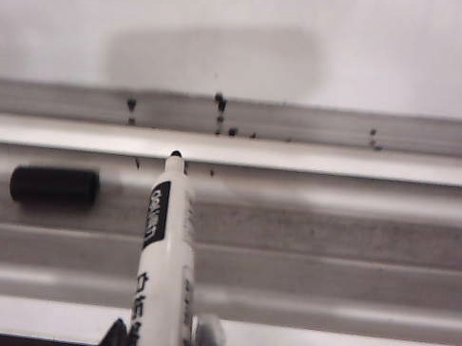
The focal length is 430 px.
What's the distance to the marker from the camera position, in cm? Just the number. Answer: 11.5
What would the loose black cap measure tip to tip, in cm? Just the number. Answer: 3.6
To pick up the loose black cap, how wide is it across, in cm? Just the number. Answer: 1.4
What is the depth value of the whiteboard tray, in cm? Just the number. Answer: 17.4
